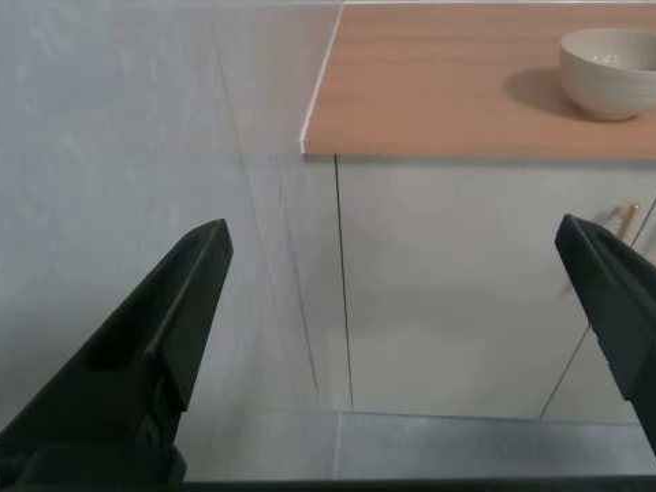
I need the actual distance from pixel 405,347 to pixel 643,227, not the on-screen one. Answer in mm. About 362 millimeters.
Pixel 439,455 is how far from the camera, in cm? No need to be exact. About 90 centimeters.
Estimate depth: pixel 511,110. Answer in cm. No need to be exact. About 48 centimeters.
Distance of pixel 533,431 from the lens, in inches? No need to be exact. About 35 inches.
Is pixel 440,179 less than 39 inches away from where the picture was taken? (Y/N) Y.
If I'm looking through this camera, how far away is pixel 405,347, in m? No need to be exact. About 0.68 meters.
